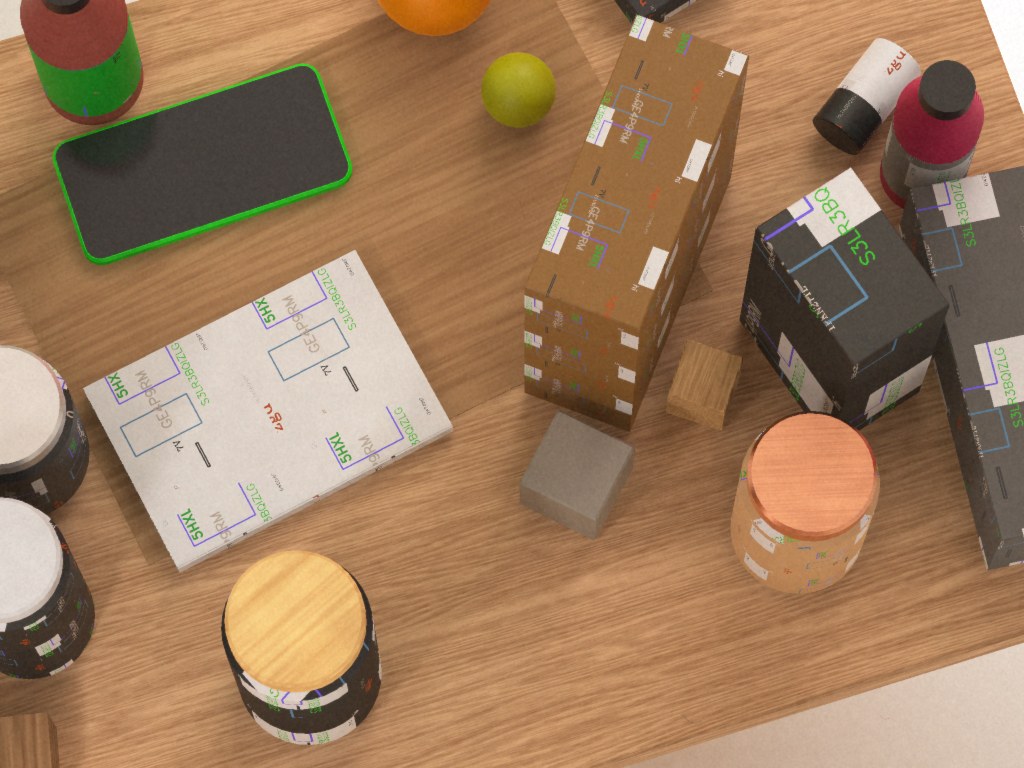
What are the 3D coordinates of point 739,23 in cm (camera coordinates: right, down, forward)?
(13.2, -21.0, 223.9)

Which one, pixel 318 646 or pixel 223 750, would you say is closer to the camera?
pixel 318 646

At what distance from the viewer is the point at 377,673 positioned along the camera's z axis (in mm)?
2089

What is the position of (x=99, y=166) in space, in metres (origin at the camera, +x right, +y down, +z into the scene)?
(-0.236, -0.125, 2.207)

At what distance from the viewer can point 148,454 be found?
84.92 inches

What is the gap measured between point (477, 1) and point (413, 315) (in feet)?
0.60

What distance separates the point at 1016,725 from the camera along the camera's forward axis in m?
2.80

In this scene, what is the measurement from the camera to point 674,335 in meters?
2.19

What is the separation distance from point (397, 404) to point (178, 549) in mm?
147

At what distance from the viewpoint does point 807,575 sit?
6.878 ft

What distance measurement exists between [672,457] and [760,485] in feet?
0.47

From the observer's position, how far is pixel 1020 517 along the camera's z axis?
208.5cm

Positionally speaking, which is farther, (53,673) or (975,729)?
(975,729)

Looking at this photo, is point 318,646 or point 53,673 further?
point 53,673

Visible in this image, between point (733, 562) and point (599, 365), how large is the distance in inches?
6.18

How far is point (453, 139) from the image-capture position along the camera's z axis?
221.9cm

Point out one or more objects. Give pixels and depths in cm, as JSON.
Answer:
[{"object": "phone", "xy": [202, 164], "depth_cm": 220.7}, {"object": "block", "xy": [704, 384], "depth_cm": 213.9}]

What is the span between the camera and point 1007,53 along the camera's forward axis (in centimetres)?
294.5
